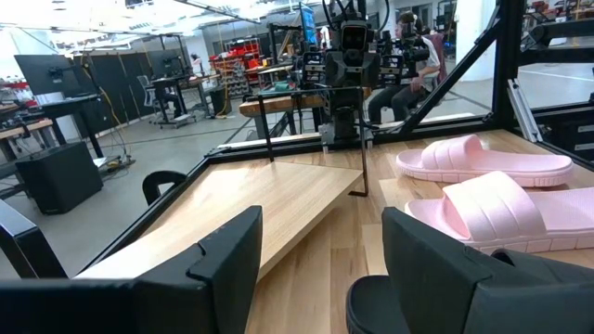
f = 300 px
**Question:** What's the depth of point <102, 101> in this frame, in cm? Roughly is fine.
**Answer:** 373 cm

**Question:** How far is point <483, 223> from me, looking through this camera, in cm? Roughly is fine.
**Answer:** 31 cm

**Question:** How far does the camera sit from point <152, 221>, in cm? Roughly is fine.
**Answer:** 55 cm

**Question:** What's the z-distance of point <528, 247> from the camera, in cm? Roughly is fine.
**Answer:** 31 cm

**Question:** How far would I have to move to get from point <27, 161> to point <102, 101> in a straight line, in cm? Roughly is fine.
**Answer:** 143 cm

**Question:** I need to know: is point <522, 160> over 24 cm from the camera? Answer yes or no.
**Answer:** Yes

